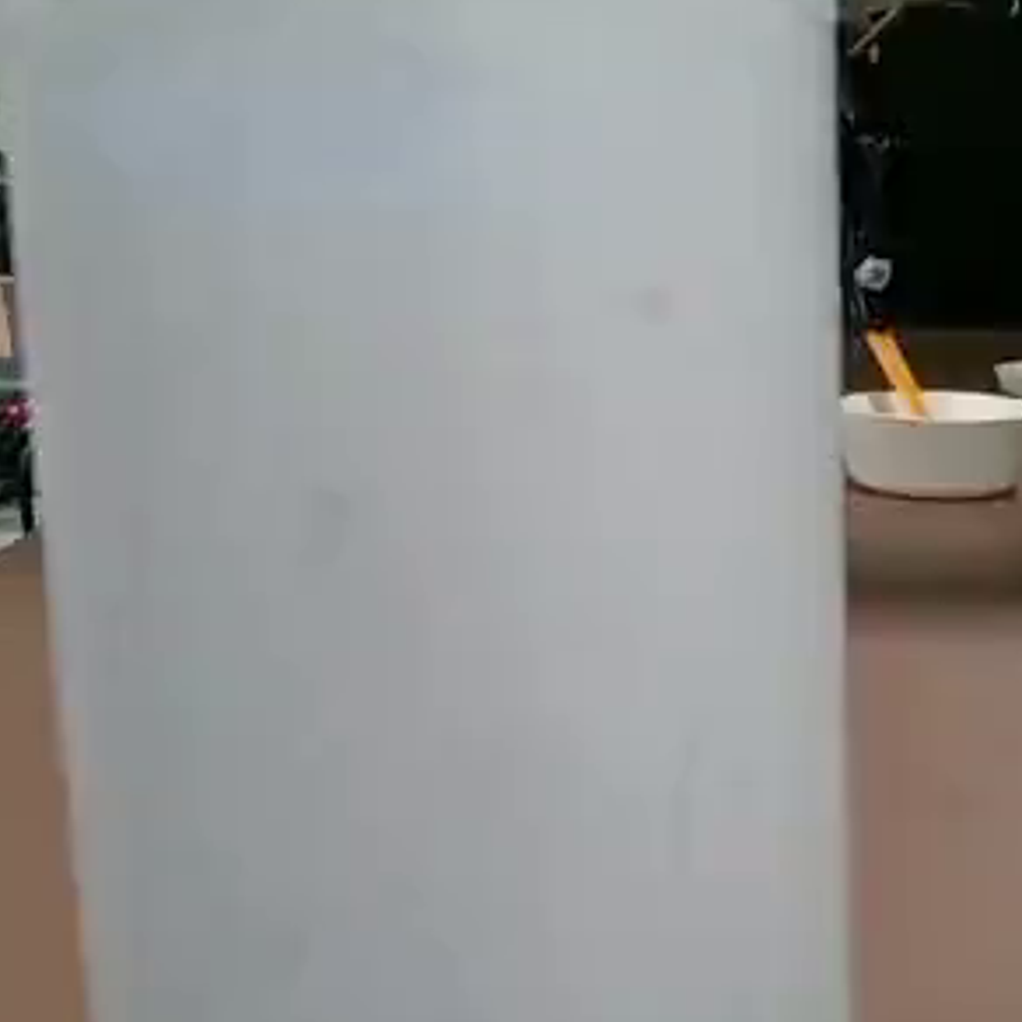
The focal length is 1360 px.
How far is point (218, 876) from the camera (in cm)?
8.3
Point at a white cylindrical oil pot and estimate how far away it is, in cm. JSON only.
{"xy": [446, 722], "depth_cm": 8.0}
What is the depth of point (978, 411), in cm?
82.4
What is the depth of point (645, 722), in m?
0.083
